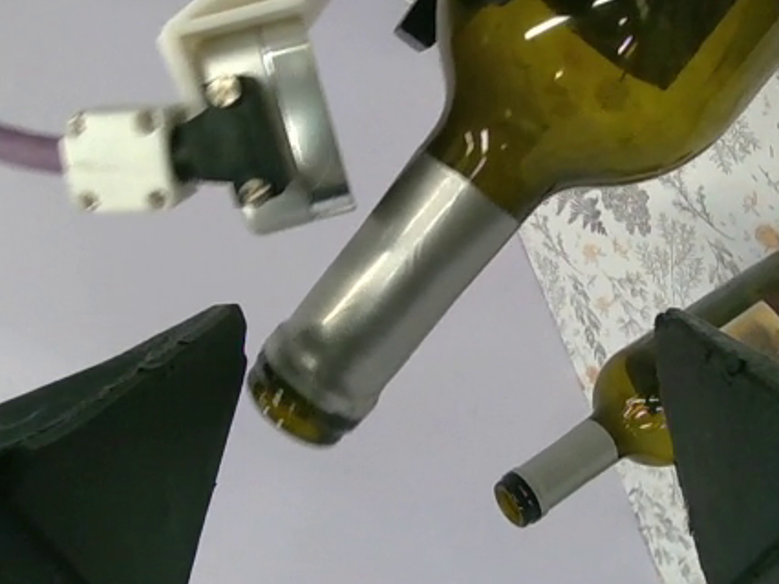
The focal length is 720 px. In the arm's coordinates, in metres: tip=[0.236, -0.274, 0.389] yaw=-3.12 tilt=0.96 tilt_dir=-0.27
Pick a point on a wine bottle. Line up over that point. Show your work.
Wine bottle: at (600, 77)
Where the gripper would land: right of the picture
Offset right in the picture ~ 0.001 m
Offset up in the picture ~ 0.047 m
Picture right, in the arm's axes = (cos(yaw), sin(yaw)) = (cos(-3.12), sin(-3.12)) = (-1.000, -0.022)
Picture up, in the arm's axes = (-sin(yaw), cos(yaw)) = (0.022, -1.000)
Move = offset right * picture right + offset up * picture up = 0.001 * (-1.000, -0.022) + 0.047 * (0.022, -1.000) = (0.000, -0.047) m
New position = tip + move = (0.236, -0.274) + (0.000, -0.047) = (0.236, -0.321) m
Length of the move = sqrt(0.000**2 + (-0.047)**2) = 0.047 m
Lined up to begin with (within 0.02 m)? 0.047 >= 0.02, so no
